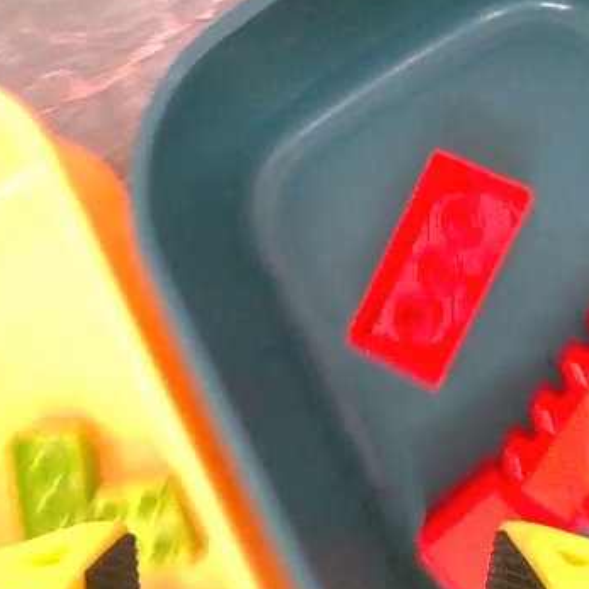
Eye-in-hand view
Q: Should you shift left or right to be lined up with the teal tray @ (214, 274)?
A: Left, I think.
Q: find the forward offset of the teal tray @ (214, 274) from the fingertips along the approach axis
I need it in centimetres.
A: About 11.6 centimetres, forward only.
